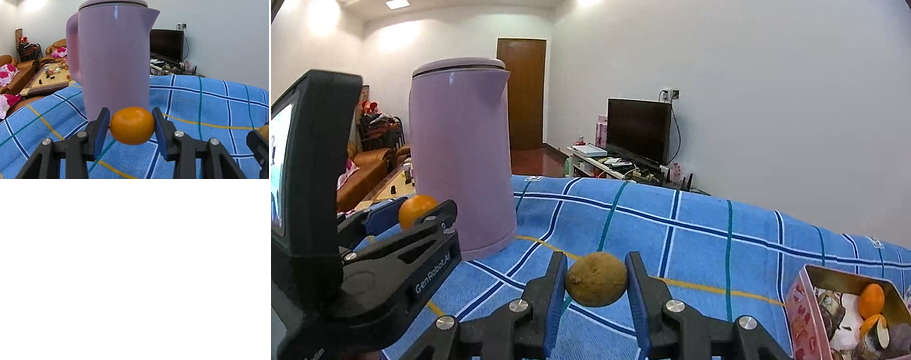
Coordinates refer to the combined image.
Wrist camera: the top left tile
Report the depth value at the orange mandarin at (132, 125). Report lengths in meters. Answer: about 0.091 meters
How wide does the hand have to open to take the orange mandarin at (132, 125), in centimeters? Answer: about 3.8 centimeters
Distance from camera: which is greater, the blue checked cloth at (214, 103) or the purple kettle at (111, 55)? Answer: the blue checked cloth
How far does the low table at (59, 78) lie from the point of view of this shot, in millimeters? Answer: about 1351 millimeters
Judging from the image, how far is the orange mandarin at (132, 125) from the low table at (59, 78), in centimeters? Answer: about 153.7 centimeters
